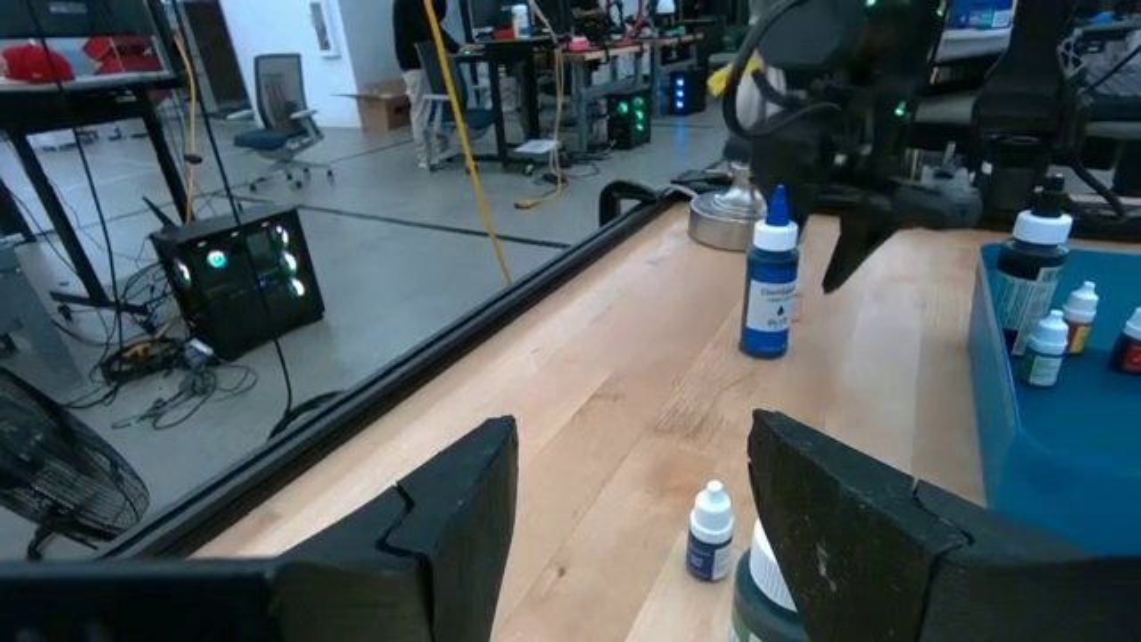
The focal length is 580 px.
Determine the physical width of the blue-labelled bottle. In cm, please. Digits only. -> 3.2
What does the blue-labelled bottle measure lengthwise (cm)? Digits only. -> 11.7
